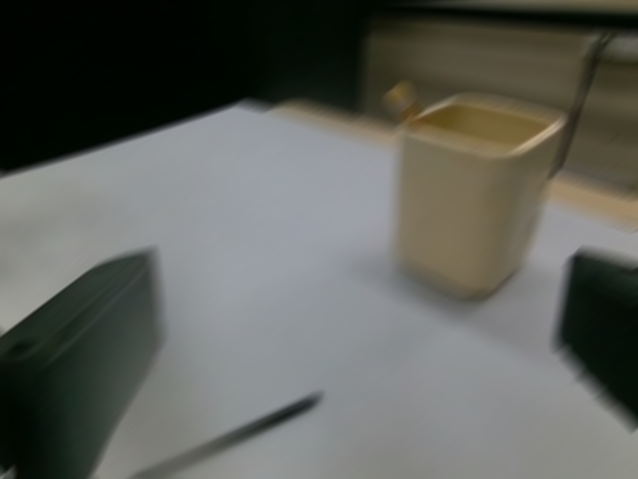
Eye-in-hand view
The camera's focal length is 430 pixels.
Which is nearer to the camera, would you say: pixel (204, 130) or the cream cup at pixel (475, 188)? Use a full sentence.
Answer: Between pixel (204, 130) and the cream cup at pixel (475, 188), the lens is nearest to the cream cup at pixel (475, 188).
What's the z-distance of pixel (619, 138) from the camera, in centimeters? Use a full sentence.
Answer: From where the picture was taken, pixel (619, 138) is about 125.9 cm away.
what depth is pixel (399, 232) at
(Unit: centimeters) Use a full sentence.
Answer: The camera is separated from pixel (399, 232) by 31.2 cm.
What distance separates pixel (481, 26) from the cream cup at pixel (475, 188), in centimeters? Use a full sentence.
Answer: The distance from pixel (481, 26) to the cream cup at pixel (475, 188) is 134.9 cm.
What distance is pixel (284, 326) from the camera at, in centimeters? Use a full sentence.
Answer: Along the camera's viewing axis, pixel (284, 326) is 28.4 cm out.
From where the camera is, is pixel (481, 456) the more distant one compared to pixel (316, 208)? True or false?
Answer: false
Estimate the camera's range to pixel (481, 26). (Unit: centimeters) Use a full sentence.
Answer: The distance from the camera to pixel (481, 26) is 135.8 cm.
